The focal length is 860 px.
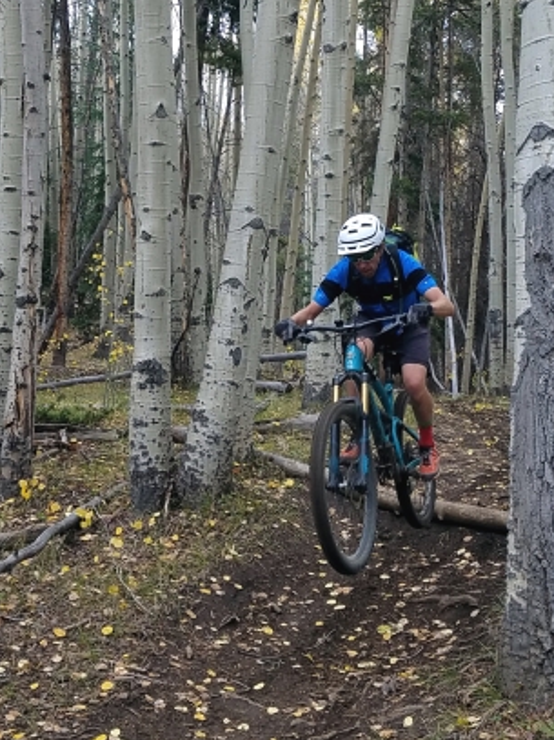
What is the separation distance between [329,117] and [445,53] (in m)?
13.6

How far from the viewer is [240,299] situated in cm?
559

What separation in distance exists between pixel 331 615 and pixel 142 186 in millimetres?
2920

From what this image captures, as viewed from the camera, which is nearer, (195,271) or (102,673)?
(102,673)

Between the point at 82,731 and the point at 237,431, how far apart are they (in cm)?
261

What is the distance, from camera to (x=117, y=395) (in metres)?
11.8

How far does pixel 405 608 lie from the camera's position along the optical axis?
15.8 ft

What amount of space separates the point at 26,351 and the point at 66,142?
27.2 ft

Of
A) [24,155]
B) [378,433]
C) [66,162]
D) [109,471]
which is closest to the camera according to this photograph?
[378,433]

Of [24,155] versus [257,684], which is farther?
[24,155]

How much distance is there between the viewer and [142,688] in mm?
4186

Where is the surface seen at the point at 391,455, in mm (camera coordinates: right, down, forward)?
(678, 494, 5117)

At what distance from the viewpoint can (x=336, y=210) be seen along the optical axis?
848 centimetres

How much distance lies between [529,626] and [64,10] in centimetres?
1249

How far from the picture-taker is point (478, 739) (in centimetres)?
324

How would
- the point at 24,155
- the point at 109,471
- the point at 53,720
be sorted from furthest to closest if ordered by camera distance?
the point at 109,471, the point at 24,155, the point at 53,720

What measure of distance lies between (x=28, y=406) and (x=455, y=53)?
17569 mm

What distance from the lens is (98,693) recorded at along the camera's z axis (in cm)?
411

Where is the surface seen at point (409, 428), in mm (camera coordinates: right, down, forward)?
(831, 354, 5404)

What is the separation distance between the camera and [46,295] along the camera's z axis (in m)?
18.9

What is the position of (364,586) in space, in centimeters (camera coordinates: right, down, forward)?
(52, 127, 525)

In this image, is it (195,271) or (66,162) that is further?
(66,162)

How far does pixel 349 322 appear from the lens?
507cm
